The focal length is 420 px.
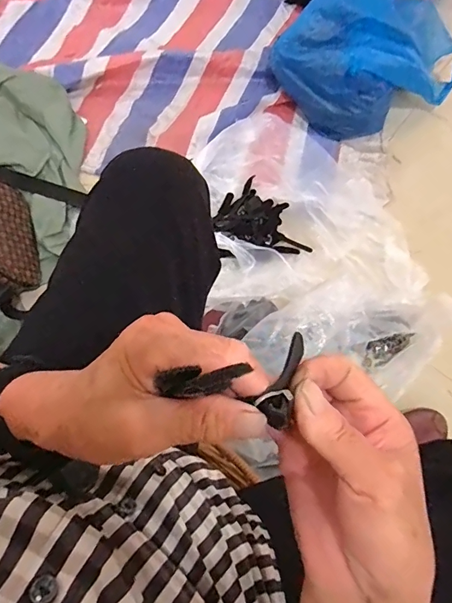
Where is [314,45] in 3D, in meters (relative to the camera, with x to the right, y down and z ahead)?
(0.199, -0.576, 0.925)

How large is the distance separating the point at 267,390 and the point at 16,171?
886 mm

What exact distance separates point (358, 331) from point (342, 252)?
169 millimetres

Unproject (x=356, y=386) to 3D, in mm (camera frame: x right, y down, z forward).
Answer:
(68, 45, 223)

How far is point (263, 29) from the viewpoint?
3.825 ft

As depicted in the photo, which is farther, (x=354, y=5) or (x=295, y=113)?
(x=295, y=113)

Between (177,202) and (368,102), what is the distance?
2.362 feet

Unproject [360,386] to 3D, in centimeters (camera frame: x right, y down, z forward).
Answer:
(7.1, 4.4, 22.3)

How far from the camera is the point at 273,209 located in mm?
928

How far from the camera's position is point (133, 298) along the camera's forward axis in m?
0.473

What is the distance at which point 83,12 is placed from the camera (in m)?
1.149

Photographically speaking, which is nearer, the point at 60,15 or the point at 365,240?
the point at 365,240

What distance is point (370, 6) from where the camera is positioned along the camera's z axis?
0.904 meters

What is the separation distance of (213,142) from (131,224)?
1.731 ft

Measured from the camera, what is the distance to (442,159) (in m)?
1.139

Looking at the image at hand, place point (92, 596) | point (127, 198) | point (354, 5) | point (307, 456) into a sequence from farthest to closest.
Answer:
1. point (354, 5)
2. point (127, 198)
3. point (307, 456)
4. point (92, 596)

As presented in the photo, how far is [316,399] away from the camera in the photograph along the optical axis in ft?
0.662

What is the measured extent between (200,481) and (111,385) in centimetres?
22.3

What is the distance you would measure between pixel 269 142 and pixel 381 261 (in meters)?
0.389

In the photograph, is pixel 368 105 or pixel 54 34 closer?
pixel 368 105

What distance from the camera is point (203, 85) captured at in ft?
3.522

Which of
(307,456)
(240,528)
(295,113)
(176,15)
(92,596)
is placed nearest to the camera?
(92,596)

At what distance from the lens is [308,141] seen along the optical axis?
1.016 meters
